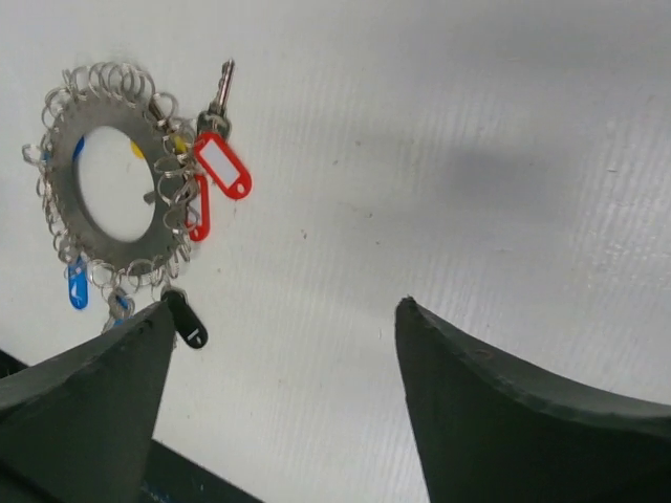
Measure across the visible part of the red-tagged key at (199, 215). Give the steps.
Physical size ≈ 4.5 cm
Endpoints: (199, 175), (199, 241)
Apparent size = 241 − 175 = 66 px
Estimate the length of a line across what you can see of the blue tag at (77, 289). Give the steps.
Physical size ≈ 4.3 cm
Endpoints: (76, 261), (79, 309)
Apparent size = √((79 − 76)² + (309 − 261)²) = 48 px
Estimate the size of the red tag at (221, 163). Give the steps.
Physical size ≈ 4.9 cm
Endpoints: (199, 135), (246, 195)
Apparent size = √((246 − 199)² + (195 − 135)²) = 76 px
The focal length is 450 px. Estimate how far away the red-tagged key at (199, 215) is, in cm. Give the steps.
Depth = focal length × physical size ÷ apparent size = 450 × 4.5 ÷ 66 = 30.7 cm
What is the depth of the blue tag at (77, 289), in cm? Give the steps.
Depth = focal length × physical size ÷ apparent size = 450 × 4.3 ÷ 48 = 40.3 cm
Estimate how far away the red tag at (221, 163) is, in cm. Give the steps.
Depth = focal length × physical size ÷ apparent size = 450 × 4.9 ÷ 76 = 29.0 cm
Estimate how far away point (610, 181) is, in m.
0.196
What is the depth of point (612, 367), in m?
0.211
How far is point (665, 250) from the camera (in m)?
0.192
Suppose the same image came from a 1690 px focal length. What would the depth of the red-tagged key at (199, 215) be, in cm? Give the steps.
Depth = focal length × physical size ÷ apparent size = 1690 × 4.5 ÷ 66 = 115.2 cm
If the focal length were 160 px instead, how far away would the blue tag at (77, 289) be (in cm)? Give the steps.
Depth = focal length × physical size ÷ apparent size = 160 × 4.3 ÷ 48 = 14.3 cm
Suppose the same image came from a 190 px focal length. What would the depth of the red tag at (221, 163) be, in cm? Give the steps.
Depth = focal length × physical size ÷ apparent size = 190 × 4.9 ÷ 76 = 12.3 cm
